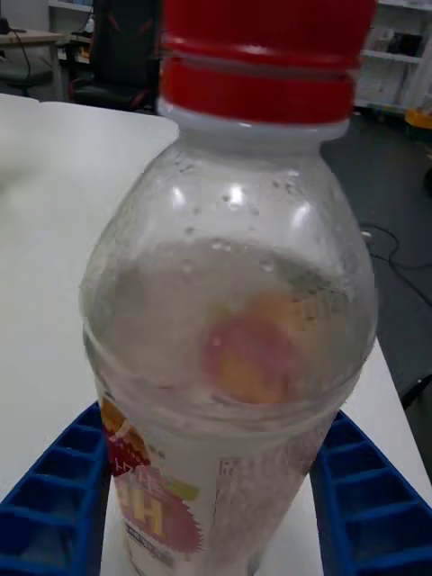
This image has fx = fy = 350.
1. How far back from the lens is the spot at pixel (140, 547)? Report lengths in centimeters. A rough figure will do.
Approx. 13cm
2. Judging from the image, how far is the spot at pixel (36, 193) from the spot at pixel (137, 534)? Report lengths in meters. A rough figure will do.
Approx. 0.42m
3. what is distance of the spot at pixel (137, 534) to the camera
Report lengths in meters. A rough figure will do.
Approx. 0.12m
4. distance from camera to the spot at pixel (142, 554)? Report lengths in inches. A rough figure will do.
Approx. 5in
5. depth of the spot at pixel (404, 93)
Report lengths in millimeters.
Approx. 4526mm
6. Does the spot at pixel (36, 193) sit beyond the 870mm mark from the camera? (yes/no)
No
